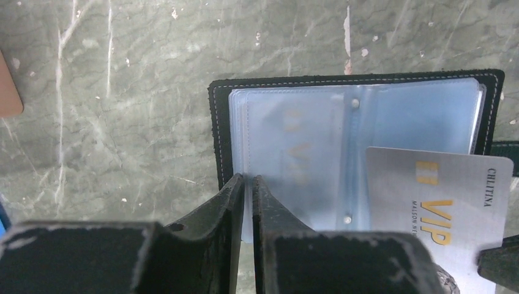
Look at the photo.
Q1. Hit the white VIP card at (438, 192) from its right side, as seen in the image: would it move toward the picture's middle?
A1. yes

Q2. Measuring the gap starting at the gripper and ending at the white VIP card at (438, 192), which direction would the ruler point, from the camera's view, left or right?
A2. right

